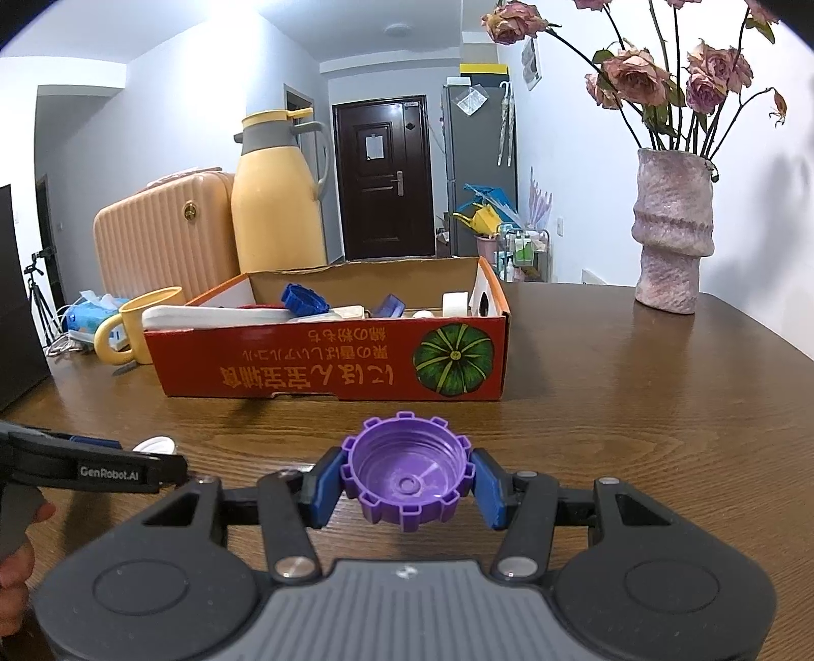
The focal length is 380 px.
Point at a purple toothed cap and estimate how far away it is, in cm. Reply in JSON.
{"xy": [408, 471], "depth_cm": 14.4}
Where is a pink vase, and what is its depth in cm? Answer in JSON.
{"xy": [674, 205], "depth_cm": 38.8}
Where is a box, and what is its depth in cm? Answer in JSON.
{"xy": [366, 359], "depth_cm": 28.2}
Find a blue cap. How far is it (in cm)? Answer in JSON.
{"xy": [303, 301], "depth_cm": 37.8}
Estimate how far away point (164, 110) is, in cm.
208.9
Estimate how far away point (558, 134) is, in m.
1.502
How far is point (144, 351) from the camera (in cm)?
39.9
